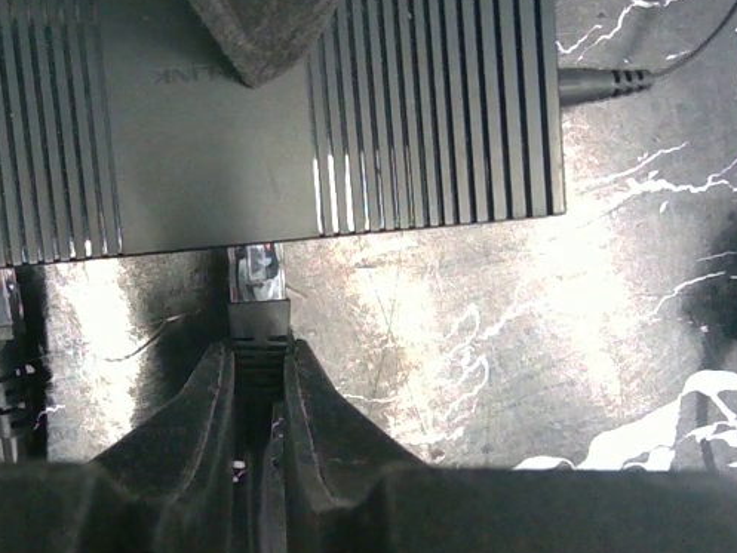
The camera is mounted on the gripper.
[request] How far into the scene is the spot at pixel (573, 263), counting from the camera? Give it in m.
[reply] ~0.168 m
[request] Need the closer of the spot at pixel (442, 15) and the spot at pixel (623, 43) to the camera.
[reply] the spot at pixel (442, 15)
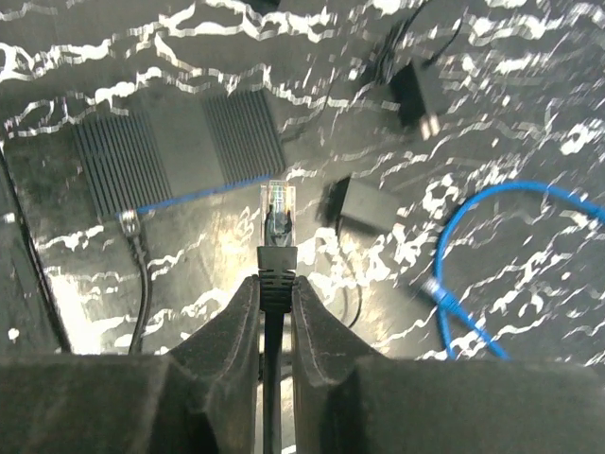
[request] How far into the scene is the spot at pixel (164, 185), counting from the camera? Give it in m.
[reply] ~0.293 m
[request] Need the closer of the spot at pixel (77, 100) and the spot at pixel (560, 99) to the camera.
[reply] the spot at pixel (77, 100)
